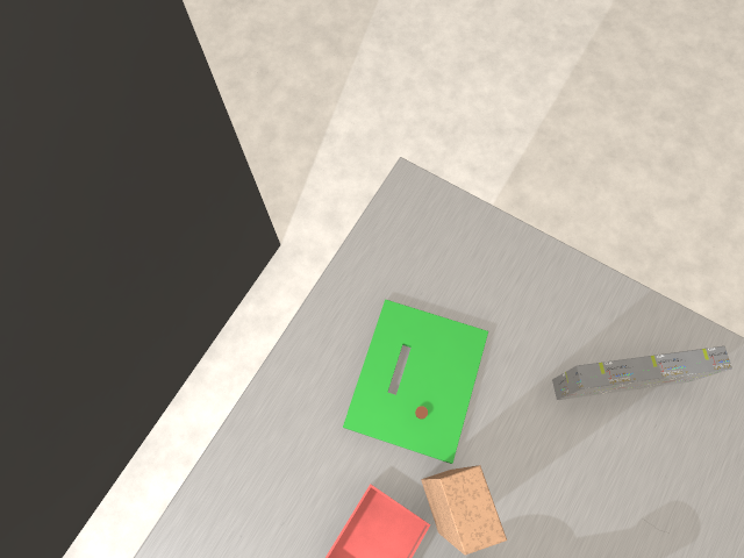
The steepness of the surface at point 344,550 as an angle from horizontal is 0 degrees.
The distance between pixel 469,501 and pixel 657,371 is 276 mm.
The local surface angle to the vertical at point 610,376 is 90 degrees.
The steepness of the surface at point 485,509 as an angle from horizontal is 0 degrees.
